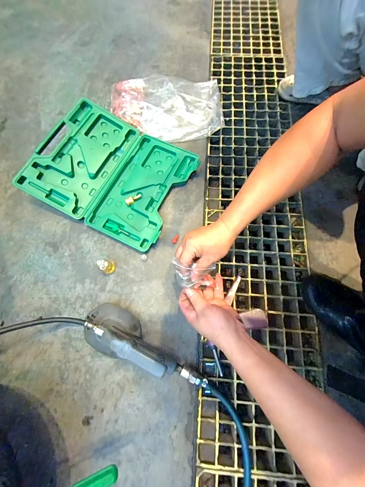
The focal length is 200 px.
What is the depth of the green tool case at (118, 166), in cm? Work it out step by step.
Endpoints: (21, 169), (158, 239)
Actual size: about 44.2 cm
Size in pixels = sqrt((158 - 21)^2 + (239 - 169)^2) = 154 px
Depth = focal length * actual size / size in pixels = 200 * 44.2 / 154 = 57.4 cm
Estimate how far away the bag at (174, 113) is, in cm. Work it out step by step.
Endpoints: (111, 108), (222, 108)
Actual size: about 36.9 cm
Size in pixels = 222 - 111 = 111 px
Depth = focal length * actual size / size in pixels = 200 * 36.9 / 111 = 66.5 cm
